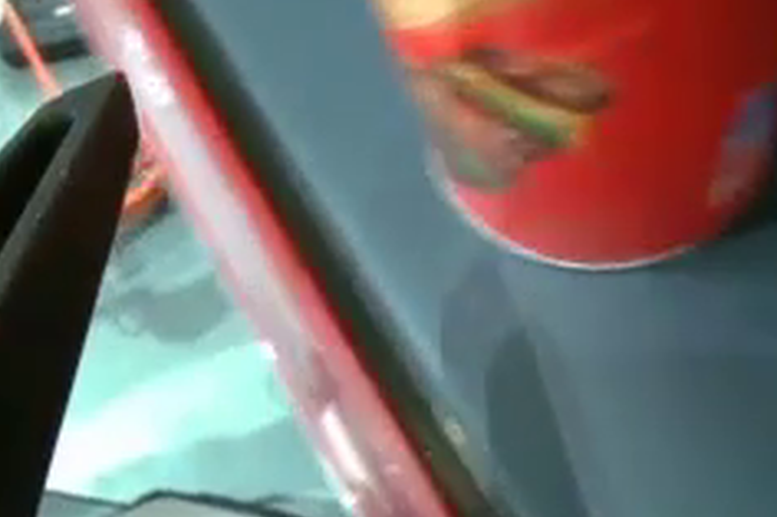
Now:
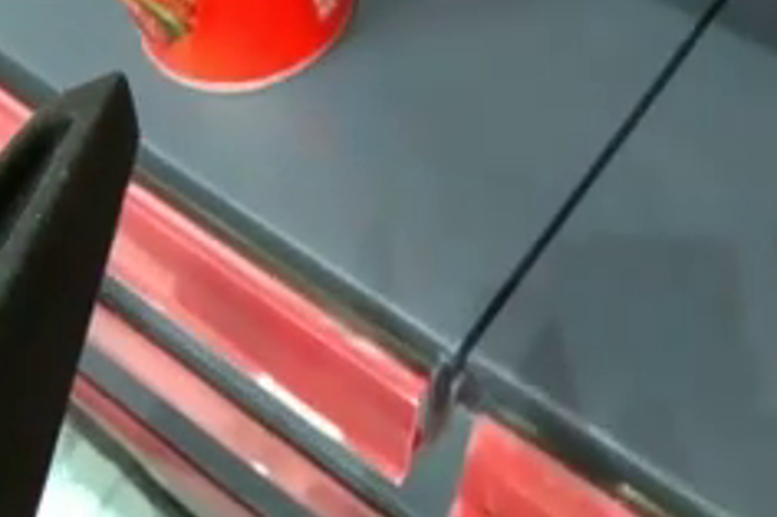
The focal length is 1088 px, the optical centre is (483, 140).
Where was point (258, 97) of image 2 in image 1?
[577, 278]
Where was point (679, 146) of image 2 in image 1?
out of view
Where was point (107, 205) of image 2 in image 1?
on the gripper
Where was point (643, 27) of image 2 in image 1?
out of view
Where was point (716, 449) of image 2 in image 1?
out of view
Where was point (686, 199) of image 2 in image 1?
out of view
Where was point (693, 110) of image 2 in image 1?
out of view
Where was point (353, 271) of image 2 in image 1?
out of view
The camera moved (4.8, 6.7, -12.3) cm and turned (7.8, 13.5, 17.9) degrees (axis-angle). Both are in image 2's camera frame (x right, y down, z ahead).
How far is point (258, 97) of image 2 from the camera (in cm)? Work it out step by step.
Same point in image 1: (577, 278)
Lens distortion: small
Without the rotation = (577, 278) rotated by (-7.8, -13.5, -17.9) degrees = (385, 434)
Parallax in y = 434 - 97 = 337 px
Pixels from centre = 434 - 140 = 294 px
Depth = (focal length * move down - pixels from centre * move ahead) / parallax = (1088 * 6.7 - 294 * (-12.3)) / 337 = (7289.6 - (-3616.2)) / 337 = 10905.8 / 337 = 32.4 cm
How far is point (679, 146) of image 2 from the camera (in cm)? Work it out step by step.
Same point in image 1: out of view, so can't triangulate
Estimated depth: about 30.5 cm
